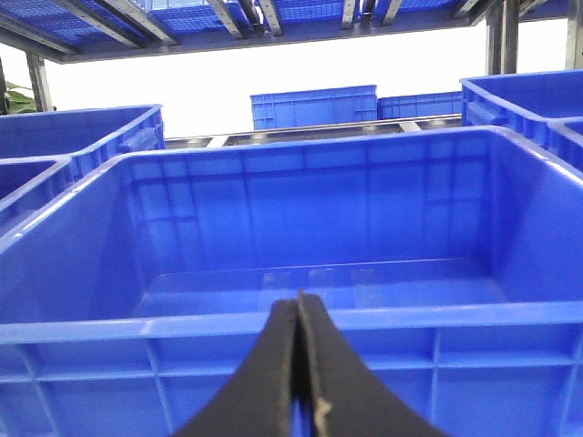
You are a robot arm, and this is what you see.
> The surface at [93, 154] closer than the surface at [546, 248]? Answer yes or no.
no
> I want to know how far the surface at [432, 220] is from the camera. Give it in cm.
about 52.7 cm
> Say how much deeper the surface at [199, 277] sits than the surface at [563, 401]. Give it in cm.
about 33.3 cm
> How far off is the surface at [578, 109] from whoever took this picture (cm)?
about 79.1 cm
> Guess how far the surface at [489, 375] is from the lens. Give it in cm.
about 22.1 cm
